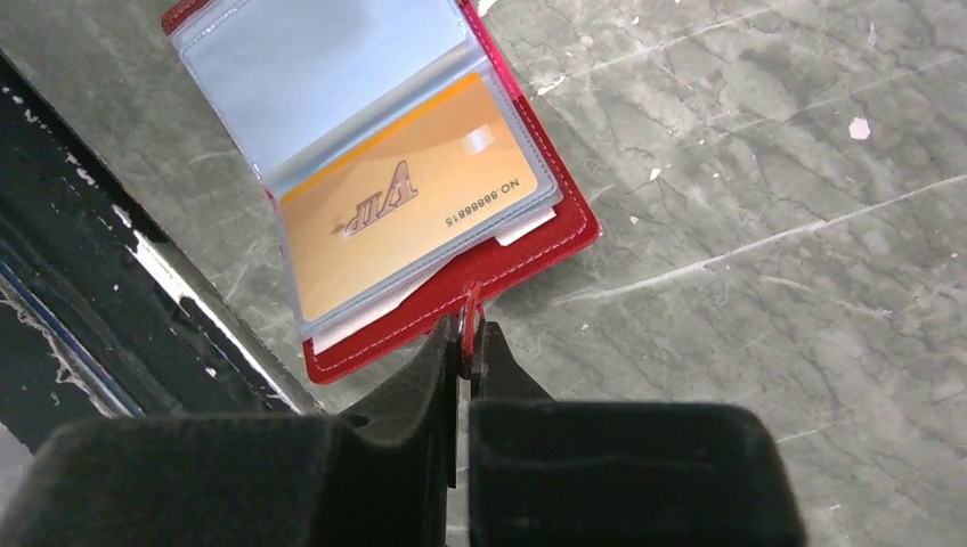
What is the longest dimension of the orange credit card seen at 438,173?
It comes to about 3.4 inches.
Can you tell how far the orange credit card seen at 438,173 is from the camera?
Estimated at 6.1 inches.
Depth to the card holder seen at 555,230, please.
The card holder seen at 555,230 sits about 5.6 inches away.
